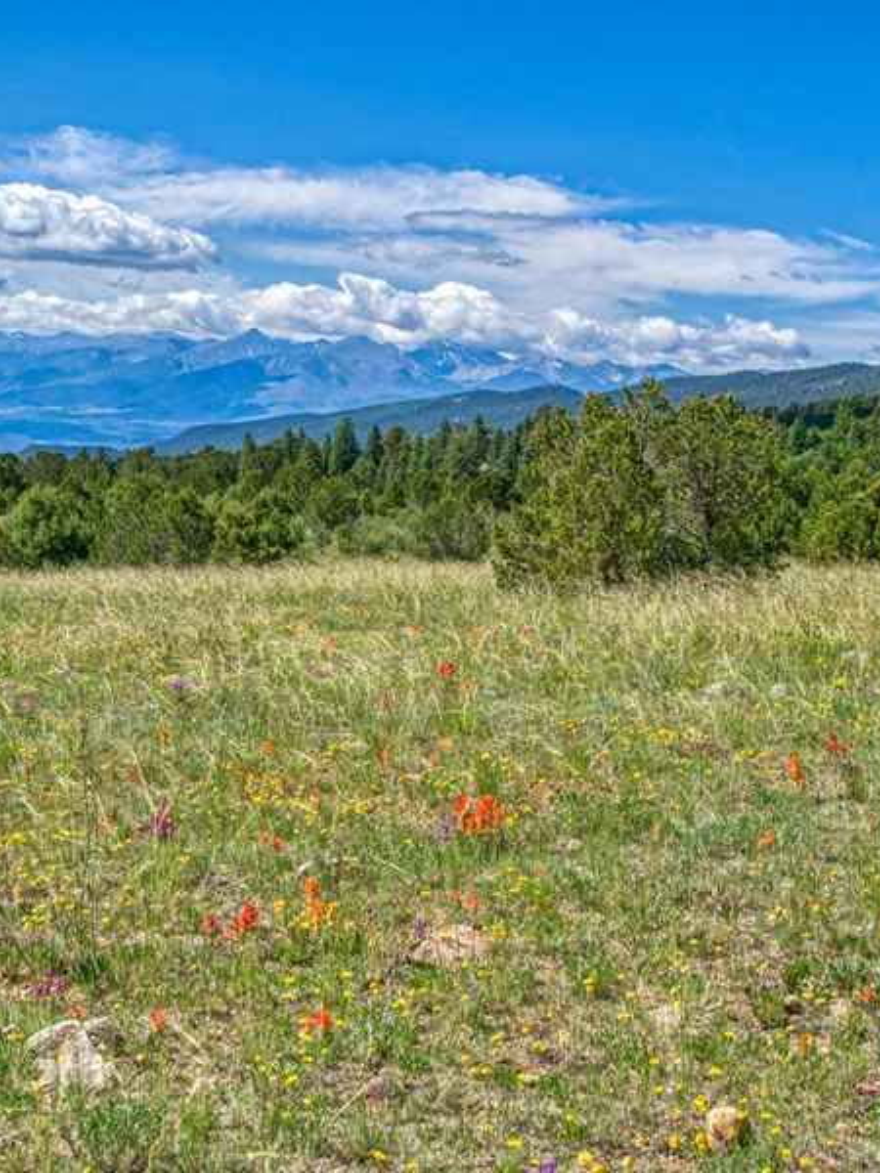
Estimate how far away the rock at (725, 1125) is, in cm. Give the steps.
Opposite edges: (723, 1104), (723, 1152)
Real size ~ 17.5 cm
Size in the image = 1152 - 1104 = 48 px
Focal length ~ 1080 px
Depth = focal length * real size / size in the image = 1080 * 17.5 / 48 = 393.8 cm
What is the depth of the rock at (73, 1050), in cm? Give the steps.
Opposite edges: (27, 1047), (101, 1047)
Real size ~ 30.0 cm
Size in the image = 101 - 27 = 74 px
Depth = focal length * real size / size in the image = 1080 * 30.0 / 74 = 437.8 cm
